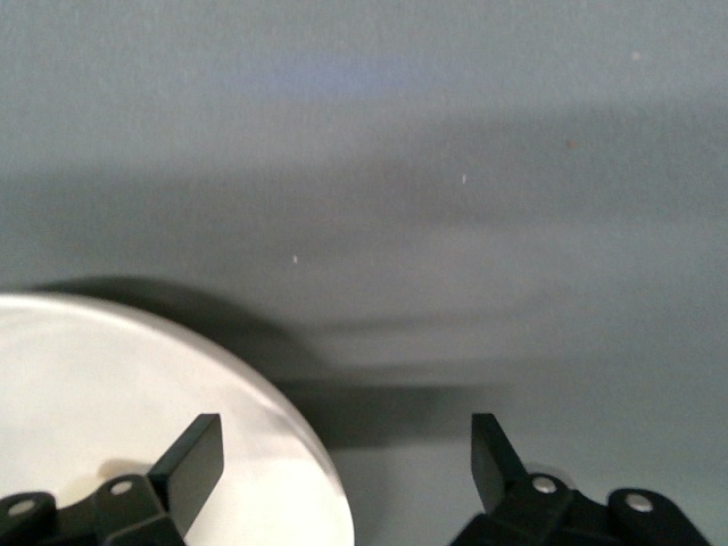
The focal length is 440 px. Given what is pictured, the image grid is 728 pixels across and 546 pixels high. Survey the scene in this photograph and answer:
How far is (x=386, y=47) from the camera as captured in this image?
119 mm

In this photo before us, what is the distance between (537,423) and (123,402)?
16.5 centimetres

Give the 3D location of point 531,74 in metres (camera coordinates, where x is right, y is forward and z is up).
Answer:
(0.045, 0.121, 0.055)

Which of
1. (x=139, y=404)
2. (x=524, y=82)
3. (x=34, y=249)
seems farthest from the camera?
(x=139, y=404)

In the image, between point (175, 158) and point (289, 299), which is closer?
point (175, 158)

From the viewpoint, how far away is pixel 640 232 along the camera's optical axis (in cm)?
13.9

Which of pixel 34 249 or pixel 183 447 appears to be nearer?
pixel 183 447

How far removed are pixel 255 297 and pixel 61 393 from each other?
9.2 centimetres

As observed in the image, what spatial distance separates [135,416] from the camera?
177 millimetres

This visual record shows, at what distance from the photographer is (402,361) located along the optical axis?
165mm

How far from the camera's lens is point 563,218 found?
0.138m

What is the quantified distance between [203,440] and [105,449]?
82mm

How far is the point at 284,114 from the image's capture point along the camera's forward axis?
128 millimetres

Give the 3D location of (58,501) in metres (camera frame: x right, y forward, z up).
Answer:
(-0.141, 0.199, -0.103)

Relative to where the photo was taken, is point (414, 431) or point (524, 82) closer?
point (524, 82)

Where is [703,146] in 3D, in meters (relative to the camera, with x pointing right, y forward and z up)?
(0.098, 0.127, 0.037)

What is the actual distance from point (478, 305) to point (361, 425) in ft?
0.233

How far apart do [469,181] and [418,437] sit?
0.351 feet

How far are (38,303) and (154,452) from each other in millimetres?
87

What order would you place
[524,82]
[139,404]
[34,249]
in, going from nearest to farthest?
[524,82]
[34,249]
[139,404]

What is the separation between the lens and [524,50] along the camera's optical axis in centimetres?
11.8

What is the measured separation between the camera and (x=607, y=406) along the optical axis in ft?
0.557

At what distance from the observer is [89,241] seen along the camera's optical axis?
14.9 centimetres
